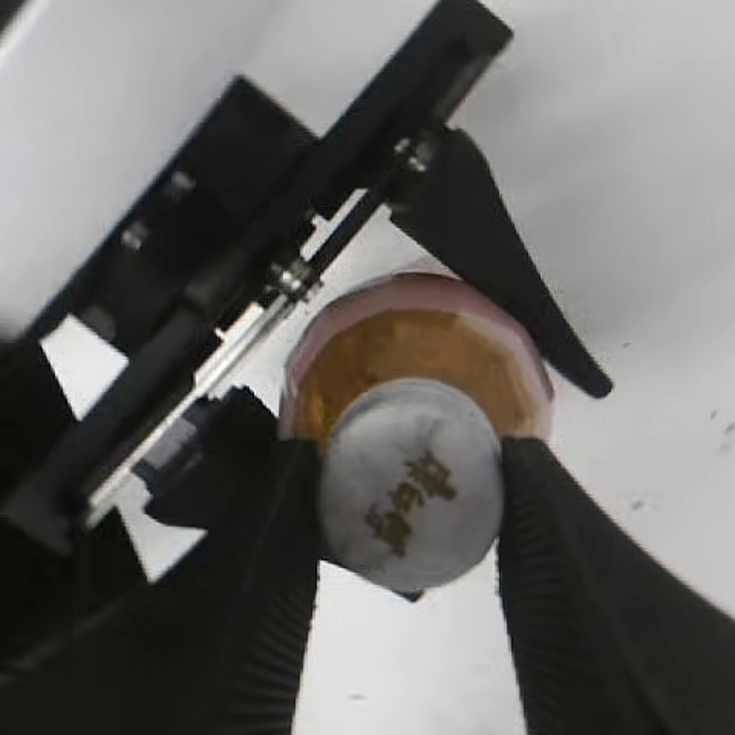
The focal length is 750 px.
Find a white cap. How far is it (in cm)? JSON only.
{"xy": [409, 483], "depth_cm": 10.5}
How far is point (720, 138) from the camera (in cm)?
31.7
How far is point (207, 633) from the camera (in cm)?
7.0
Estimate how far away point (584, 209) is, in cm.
32.1
